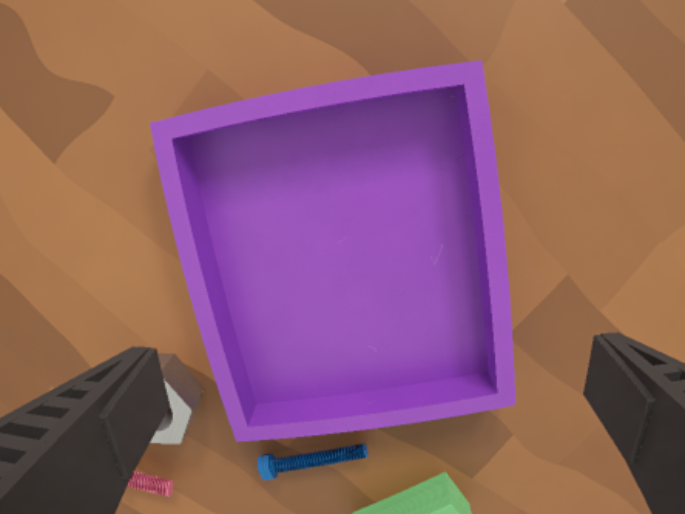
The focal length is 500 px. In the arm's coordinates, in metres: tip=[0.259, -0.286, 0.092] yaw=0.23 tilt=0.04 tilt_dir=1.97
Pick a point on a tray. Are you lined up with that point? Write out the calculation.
Tray: pixel (346, 252)
Spot straight below the gripper: (374, 246)
Error right in the picture ≈ -0.012 m
Error up in the picture ≈ -0.001 m
Picture right, in the arm's axes = (cos(yaw), sin(yaw)) = (cos(0.23), sin(0.23)) = (0.974, 0.228)
Picture up, in the arm's axes = (-sin(yaw), cos(yaw)) = (-0.228, 0.974)
Move = error right * picture right + error up * picture up = -0.012 * (0.974, 0.228) + (-0.001) * (-0.228, 0.974) = (-0.011, -0.004) m
Target = tip + move = (0.259, -0.286) + (-0.011, -0.004) = (0.248, -0.290) m
Distance to move = sqrt((-0.011)^2 + (-0.004)^2) = 0.012 m
Lined up (within 0.02 m)? 0.012 < 0.02, so yes
